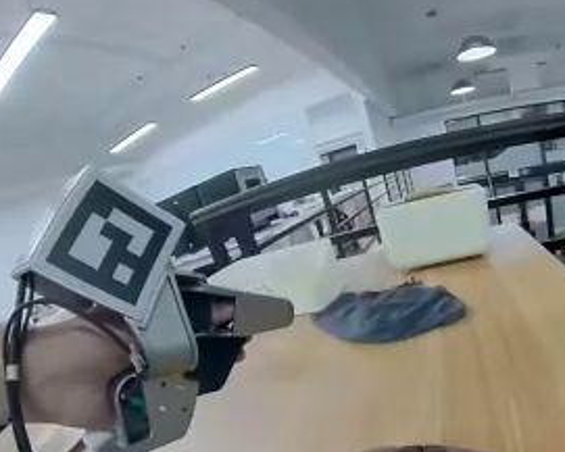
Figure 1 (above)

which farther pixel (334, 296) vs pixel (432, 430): Pixel (334, 296).
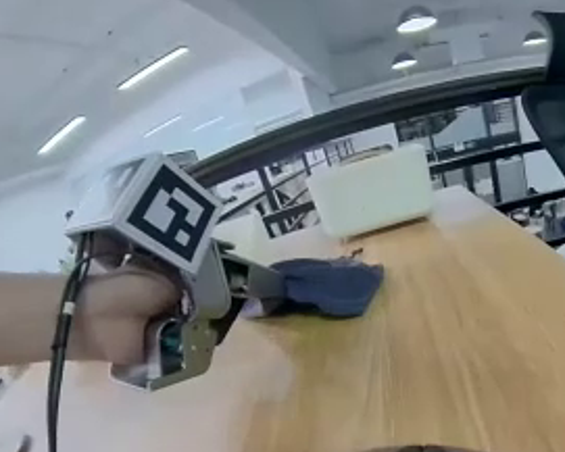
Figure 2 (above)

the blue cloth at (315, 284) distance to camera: 36.6 cm.
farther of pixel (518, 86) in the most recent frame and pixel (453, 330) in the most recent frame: Pixel (518, 86) in the most recent frame.
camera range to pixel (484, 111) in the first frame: 462.6 cm.
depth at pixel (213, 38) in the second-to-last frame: 403.3 cm.
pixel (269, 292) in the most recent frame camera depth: 31.7 cm.
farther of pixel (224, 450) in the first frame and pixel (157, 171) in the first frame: Pixel (157, 171) in the first frame.
